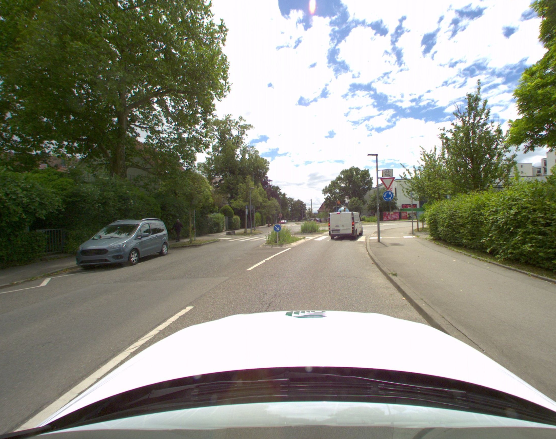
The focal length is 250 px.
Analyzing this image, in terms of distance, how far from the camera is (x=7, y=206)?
875 centimetres

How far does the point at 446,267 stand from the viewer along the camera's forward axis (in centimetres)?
621

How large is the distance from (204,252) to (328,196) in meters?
67.8

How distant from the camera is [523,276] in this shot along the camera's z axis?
15.8 feet

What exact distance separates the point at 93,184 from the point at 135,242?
239 inches

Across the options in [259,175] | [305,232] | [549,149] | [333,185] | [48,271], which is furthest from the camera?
[333,185]

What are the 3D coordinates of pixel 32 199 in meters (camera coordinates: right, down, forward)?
(-8.55, -0.71, 9.57)

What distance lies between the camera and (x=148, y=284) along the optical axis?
249 inches

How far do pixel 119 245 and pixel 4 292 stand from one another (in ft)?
9.41

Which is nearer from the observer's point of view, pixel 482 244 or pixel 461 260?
pixel 461 260

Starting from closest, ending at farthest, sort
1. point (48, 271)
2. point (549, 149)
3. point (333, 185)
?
1. point (549, 149)
2. point (48, 271)
3. point (333, 185)

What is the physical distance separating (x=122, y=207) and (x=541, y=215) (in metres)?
17.2

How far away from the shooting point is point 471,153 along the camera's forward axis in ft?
36.3

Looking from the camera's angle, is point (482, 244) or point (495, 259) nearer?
point (495, 259)

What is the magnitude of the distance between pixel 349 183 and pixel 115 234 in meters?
66.9

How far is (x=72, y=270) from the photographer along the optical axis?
9583 millimetres

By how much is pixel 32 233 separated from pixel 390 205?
5455 cm

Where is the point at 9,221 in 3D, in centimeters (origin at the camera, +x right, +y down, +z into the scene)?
(-877, 7, 906)

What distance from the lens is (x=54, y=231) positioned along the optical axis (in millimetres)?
11700

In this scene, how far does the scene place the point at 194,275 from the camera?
23.0 ft

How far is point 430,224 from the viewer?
41.5 ft

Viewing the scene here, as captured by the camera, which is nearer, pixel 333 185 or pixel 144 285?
pixel 144 285

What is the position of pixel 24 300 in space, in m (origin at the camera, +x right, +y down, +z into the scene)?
(-5.42, 1.72, 5.92)
